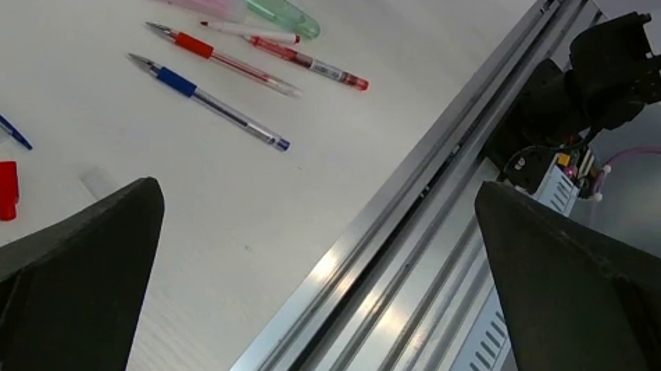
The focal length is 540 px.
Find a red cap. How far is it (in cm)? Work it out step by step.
Position in the image: (4, 172)
Edge pixels: (4, 161), (9, 220)
Span in the image = sqrt((9 - 4)^2 + (220 - 161)^2) = 59 px
Real span ≈ 3.5 cm
Distance from the camera = focal length * real span / span in the image = 540 * 3.5 / 59 = 32.0 cm
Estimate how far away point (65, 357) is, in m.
0.09
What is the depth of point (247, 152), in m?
0.41
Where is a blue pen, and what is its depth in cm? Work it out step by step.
Position in the image: (178, 82)
Edge pixels: (130, 54), (288, 147)
Span in the image = sqrt((288 - 130)^2 + (147 - 54)^2) = 183 px
Real span ≈ 13.7 cm
Distance from the camera = focal length * real span / span in the image = 540 * 13.7 / 183 = 40.4 cm
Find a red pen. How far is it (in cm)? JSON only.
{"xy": [329, 71], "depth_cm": 47.9}
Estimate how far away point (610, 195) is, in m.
0.61
